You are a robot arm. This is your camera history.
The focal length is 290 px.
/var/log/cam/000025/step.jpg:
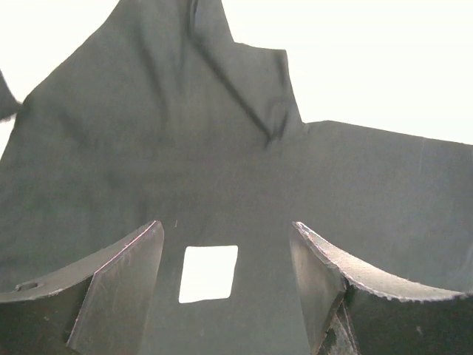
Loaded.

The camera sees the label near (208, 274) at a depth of 264 millimeters.
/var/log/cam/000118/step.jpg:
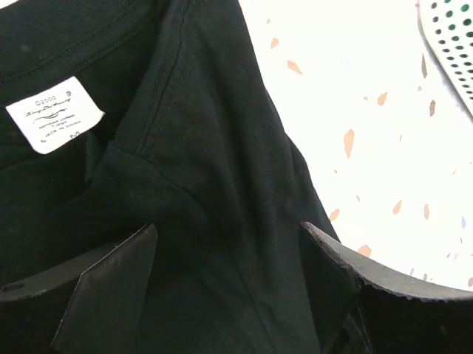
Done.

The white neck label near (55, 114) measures 30 millimeters across.
